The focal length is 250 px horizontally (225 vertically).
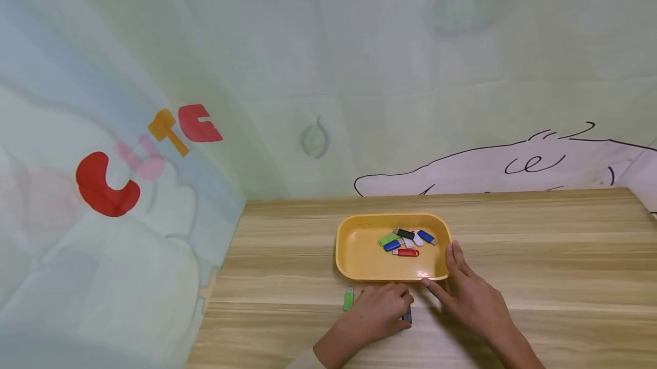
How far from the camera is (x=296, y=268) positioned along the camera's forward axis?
584 mm

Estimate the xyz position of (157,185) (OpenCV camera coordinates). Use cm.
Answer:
(-32.1, 0.1, 44.4)

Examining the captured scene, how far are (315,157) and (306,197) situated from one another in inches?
6.90

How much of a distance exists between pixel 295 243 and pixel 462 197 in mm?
451

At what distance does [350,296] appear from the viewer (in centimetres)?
53.1

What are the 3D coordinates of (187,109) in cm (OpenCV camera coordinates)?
(-29.0, -16.1, 48.1)

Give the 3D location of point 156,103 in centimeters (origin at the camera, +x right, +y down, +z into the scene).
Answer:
(-31.7, -15.8, 43.8)

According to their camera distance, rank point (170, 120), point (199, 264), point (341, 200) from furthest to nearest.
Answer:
1. point (341, 200)
2. point (199, 264)
3. point (170, 120)

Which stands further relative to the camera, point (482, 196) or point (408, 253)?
point (482, 196)

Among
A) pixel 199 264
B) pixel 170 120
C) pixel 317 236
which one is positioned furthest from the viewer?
pixel 317 236

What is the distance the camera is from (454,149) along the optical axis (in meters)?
0.542

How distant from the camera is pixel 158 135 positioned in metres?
0.439

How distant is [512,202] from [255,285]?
65.7cm

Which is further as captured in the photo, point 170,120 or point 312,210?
point 312,210

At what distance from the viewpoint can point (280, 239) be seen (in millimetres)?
643

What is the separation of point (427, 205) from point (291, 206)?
36.7 cm

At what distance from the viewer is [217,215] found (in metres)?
0.605

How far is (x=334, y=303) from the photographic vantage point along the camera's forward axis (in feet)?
1.733

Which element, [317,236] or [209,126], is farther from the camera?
[317,236]

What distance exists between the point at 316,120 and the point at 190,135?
264 millimetres

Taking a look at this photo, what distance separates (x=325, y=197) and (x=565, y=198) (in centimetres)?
59.9

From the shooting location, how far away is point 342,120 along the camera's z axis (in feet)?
1.626

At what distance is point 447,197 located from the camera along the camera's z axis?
0.665 m
